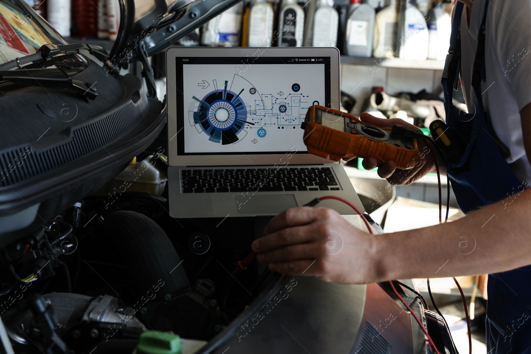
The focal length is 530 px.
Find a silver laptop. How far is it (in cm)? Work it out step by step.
Pixel: (249, 130)
Opposite edges: (225, 216), (269, 47)
Apparent size = sqrt((269 - 225)^2 + (216 - 47)^2) = 175 px
Actual size ≈ 32.5 cm
Depth = focal length * actual size / apparent size = 530 * 32.5 / 175 = 98.4 cm
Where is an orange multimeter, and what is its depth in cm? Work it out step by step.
Pixel: (358, 138)
Opposite edges: (300, 127), (417, 150)
Apparent size = sqrt((417 - 300)^2 + (150 - 127)^2) = 119 px
Actual size ≈ 17.7 cm
Depth = focal length * actual size / apparent size = 530 * 17.7 / 119 = 78.8 cm
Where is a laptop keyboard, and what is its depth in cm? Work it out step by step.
Pixel: (259, 180)
Opposite edges: (182, 181), (335, 178)
Apparent size = sqrt((335 - 182)^2 + (181 - 178)^2) = 153 px
Actual size ≈ 26.9 cm
Depth = focal length * actual size / apparent size = 530 * 26.9 / 153 = 93.2 cm
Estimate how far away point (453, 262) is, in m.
0.57
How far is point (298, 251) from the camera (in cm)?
55.8
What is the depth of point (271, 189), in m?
0.90
